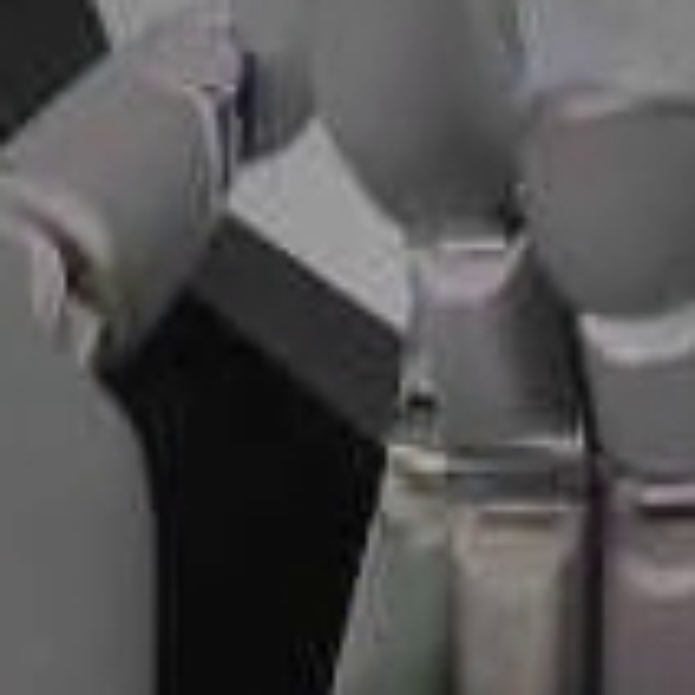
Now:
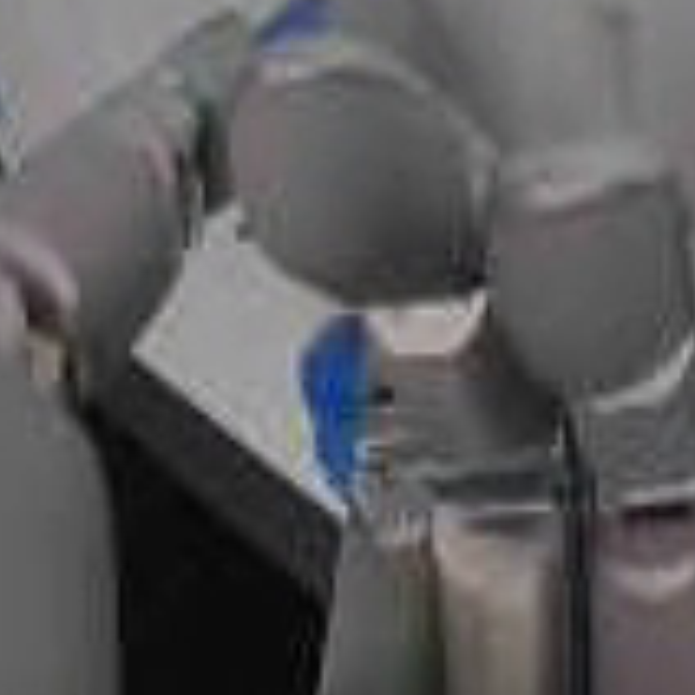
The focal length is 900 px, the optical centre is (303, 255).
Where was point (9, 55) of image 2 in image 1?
out of view
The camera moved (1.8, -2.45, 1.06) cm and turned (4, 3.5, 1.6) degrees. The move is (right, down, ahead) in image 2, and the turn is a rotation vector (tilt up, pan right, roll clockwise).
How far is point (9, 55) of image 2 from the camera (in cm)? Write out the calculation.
Same point in image 1: out of view, so can't triangulate
Depth by eye ≈ 27.0 cm
